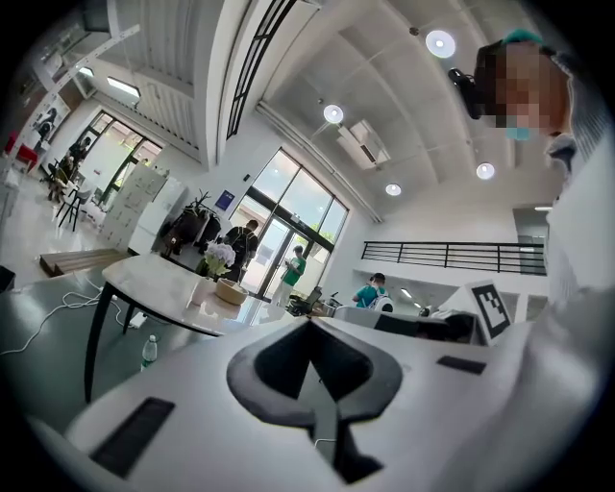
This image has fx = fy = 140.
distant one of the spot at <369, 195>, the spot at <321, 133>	the spot at <369, 195>
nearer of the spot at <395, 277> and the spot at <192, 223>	the spot at <192, 223>
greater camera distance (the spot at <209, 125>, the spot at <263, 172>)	the spot at <263, 172>
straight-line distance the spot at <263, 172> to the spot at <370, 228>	4.78 metres
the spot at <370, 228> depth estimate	6.03 metres
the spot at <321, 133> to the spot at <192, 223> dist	4.82 metres
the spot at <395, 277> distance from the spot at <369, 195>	3.56 metres
